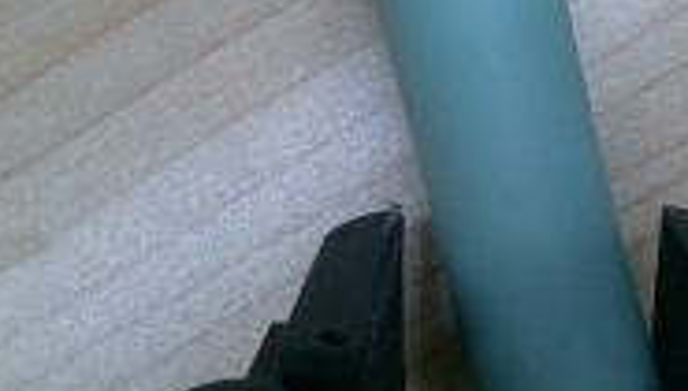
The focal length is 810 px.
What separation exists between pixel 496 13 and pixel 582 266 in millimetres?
31

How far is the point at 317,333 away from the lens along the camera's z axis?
7.3 cm

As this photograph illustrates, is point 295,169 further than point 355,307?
Yes

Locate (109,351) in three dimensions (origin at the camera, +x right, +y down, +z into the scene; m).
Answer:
(-0.033, 0.022, 0.120)

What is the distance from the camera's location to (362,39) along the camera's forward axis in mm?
119

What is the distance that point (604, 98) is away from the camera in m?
0.115

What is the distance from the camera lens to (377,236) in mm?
90

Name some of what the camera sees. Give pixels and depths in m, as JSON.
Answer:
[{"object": "teal handle", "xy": [515, 158], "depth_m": 0.093}]

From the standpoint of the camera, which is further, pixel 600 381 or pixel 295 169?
pixel 295 169

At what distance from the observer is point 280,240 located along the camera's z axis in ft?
0.388

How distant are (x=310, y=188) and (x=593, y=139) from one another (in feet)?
0.153

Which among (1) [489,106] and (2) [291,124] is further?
(2) [291,124]

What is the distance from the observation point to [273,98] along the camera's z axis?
120 mm

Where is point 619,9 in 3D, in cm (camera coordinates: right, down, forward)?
(4.0, -2.7, 11.6)

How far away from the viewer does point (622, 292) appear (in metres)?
0.081

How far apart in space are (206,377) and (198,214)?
0.077 ft

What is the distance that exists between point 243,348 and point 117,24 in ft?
0.165

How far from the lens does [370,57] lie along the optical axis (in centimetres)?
11.9
